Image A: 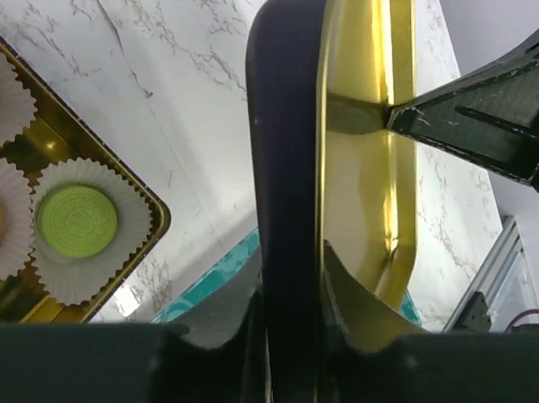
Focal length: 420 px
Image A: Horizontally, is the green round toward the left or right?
left
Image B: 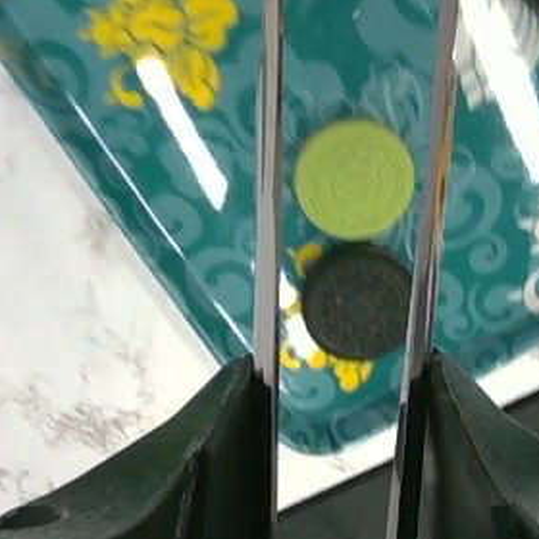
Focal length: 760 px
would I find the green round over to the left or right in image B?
right
